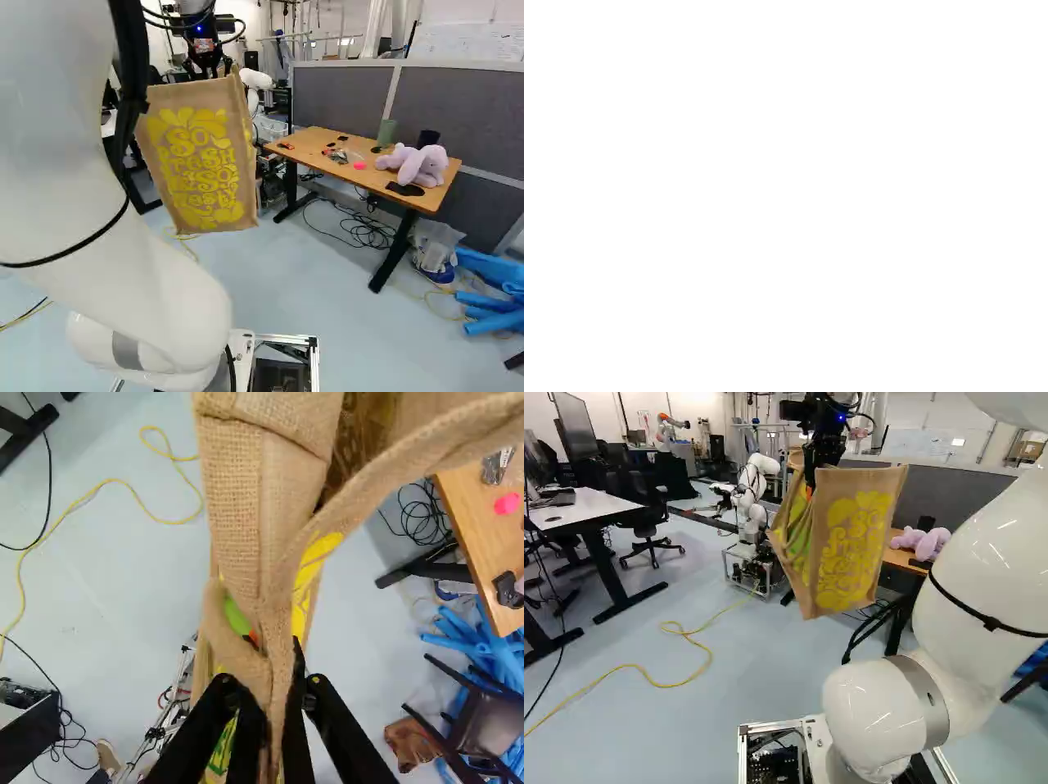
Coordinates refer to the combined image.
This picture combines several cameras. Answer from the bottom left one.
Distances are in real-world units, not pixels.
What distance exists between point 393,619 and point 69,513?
2.135 m

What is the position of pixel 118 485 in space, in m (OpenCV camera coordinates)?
(-0.878, -0.643, 1.116)

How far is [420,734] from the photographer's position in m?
1.338

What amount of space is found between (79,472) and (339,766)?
5.625 ft

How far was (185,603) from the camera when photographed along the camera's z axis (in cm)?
126.1

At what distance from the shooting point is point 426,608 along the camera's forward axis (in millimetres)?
1296

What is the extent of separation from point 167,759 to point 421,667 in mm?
1775

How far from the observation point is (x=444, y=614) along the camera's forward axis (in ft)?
4.233

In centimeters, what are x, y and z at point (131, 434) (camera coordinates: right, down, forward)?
(-77.1, -90.1, 106.1)

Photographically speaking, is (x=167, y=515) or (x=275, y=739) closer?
(x=275, y=739)

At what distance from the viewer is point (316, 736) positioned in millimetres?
1457

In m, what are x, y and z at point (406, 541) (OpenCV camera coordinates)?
(0.844, -0.341, 1.205)

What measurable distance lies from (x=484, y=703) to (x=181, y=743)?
5.040ft

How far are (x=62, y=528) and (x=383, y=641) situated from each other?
216.8 cm

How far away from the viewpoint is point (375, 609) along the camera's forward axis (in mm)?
1288

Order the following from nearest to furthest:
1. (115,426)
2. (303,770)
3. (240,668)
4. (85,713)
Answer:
(303,770), (240,668), (115,426), (85,713)

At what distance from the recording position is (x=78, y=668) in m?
1.337

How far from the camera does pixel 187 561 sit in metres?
1.209

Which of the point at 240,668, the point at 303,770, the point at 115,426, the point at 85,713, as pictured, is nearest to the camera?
the point at 303,770

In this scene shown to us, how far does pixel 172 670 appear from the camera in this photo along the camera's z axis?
134.6 centimetres

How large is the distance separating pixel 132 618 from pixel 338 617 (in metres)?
1.351

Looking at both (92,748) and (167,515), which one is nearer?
(167,515)
